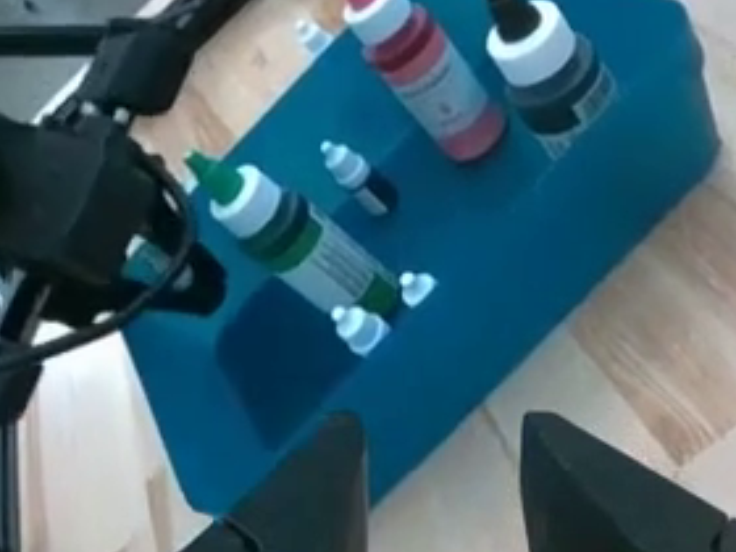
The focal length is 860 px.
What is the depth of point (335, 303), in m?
0.382
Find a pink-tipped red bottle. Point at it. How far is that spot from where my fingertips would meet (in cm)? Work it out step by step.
Where the fingertips would meet: pixel (446, 442), depth ≈ 10.9 cm
Pink-tipped red bottle: pixel (427, 72), depth ≈ 38.2 cm
Forward = object depth - fingertip depth = 38.2 - 10.9 = 27.3 cm
Right of the fingertips ≈ 1.8 cm
Down from the fingertips ≈ -11.9 cm
Total distance = √(forward² + right² + down²) = √(27.3² + 1.8² + (-11.9)²) = 29.8 cm
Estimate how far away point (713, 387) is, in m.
0.291
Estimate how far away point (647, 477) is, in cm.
8.4
